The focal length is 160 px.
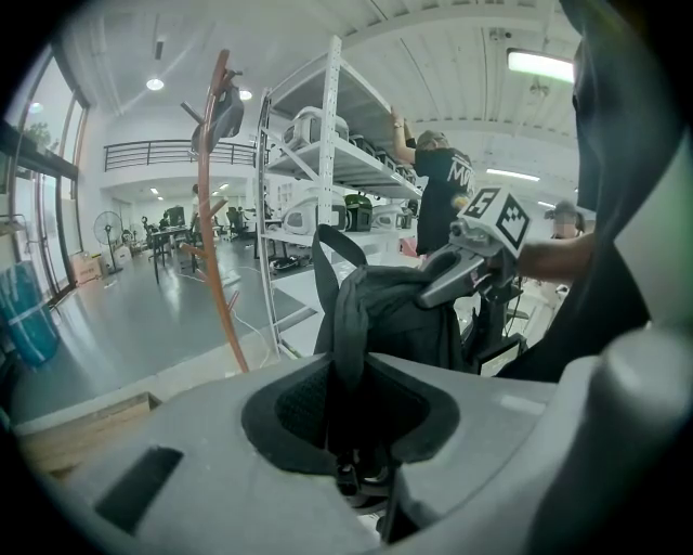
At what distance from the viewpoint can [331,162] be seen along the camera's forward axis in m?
0.552

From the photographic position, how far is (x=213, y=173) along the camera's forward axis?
12.720ft

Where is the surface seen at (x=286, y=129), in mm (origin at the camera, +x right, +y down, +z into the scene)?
(-304, -721, 632)

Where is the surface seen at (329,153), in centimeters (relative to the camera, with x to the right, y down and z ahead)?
(-6.5, -45.0, 53.0)

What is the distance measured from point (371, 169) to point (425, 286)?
0.894 m

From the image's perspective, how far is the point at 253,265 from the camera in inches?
99.01

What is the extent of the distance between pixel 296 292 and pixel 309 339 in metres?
0.512

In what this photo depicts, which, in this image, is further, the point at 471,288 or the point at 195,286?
the point at 195,286

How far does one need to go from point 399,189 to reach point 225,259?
3168mm

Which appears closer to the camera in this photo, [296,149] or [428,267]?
[428,267]

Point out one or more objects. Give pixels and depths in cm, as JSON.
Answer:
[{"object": "bag strap", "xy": [347, 325], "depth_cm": 10.6}]

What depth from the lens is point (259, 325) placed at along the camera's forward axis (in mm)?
1210

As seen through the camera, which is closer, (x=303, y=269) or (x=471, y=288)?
(x=471, y=288)

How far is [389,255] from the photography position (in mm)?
2552

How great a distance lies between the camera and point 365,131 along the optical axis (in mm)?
1077

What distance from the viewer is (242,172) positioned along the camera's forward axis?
4532mm

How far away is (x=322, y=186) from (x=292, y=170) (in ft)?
2.155

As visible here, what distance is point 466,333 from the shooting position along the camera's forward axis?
2.671 feet
